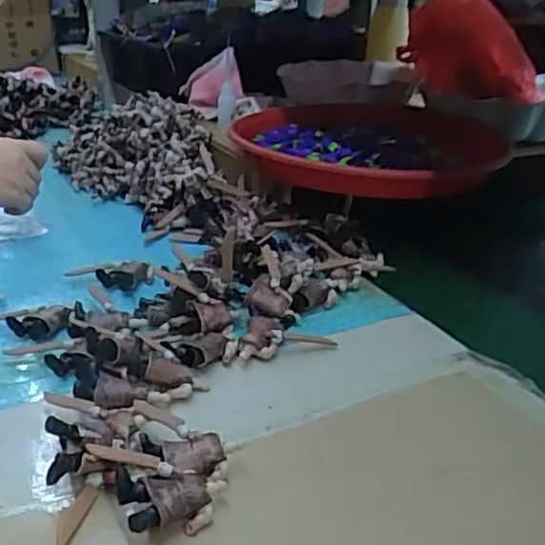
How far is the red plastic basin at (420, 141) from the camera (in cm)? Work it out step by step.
Edge pixels: (238, 148), (511, 148)
Real span ≈ 29.2 cm
Span in pixels = 511 - 238 = 273 px
Focal length ≈ 650 px
Depth = focal length × real span / span in pixels = 650 × 29.2 / 273 = 69.5 cm
